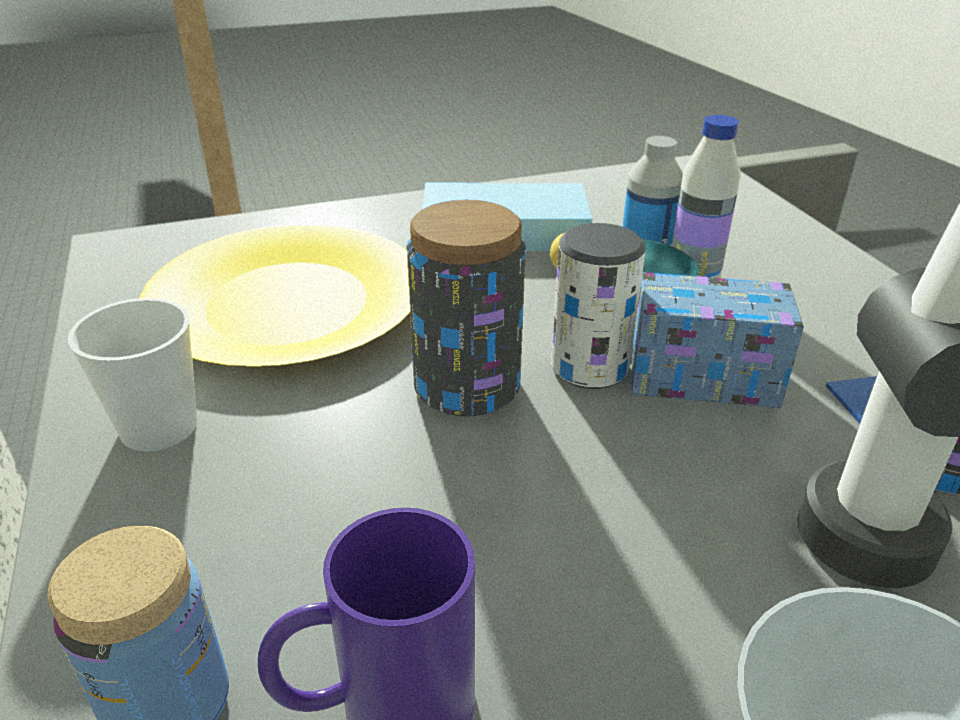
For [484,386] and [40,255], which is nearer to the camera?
[484,386]

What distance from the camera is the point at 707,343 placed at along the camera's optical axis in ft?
2.036

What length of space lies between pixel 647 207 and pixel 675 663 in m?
0.486

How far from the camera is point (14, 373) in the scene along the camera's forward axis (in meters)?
1.851

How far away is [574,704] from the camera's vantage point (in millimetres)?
436

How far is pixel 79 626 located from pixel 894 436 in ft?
1.409

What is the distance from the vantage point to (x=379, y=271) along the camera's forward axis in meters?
0.805

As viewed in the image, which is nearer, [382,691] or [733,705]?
[382,691]

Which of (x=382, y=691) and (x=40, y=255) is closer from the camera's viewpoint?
(x=382, y=691)

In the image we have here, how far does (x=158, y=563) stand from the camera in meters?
0.377

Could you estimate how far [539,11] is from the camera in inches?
192.86

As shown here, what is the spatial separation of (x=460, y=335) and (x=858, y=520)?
0.942ft

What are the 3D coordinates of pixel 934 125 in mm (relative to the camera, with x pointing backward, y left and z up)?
(-2938, -1653, 853)

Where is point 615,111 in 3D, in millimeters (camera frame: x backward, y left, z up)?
(-3376, -566, 1038)

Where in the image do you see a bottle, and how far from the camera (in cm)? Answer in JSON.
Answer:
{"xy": [709, 196], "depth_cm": 73.9}

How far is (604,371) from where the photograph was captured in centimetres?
65.1

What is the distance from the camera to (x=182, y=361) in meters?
0.576

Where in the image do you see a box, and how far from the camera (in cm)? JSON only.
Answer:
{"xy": [715, 339], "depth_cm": 61.7}

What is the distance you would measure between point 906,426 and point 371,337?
41.1cm
